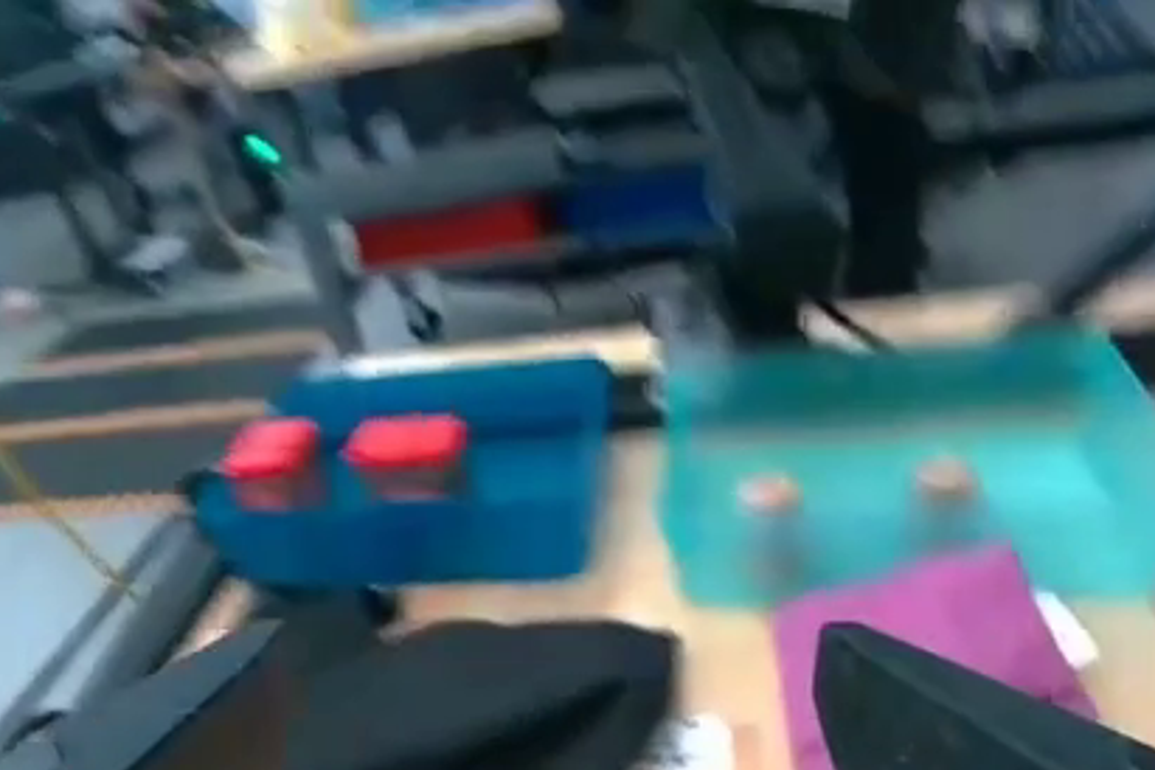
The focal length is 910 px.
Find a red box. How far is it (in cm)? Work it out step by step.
Location: (271, 462)
Edges: (220, 465), (313, 465)
Apparent size = 313 - 220 = 93 px
Actual size ≈ 5.9 cm
Distance from the camera = focal length · actual size / apparent size = 910 · 5.9 / 93 = 57.7 cm
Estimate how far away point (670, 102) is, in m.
1.042
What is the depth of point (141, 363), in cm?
352.4
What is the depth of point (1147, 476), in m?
0.458
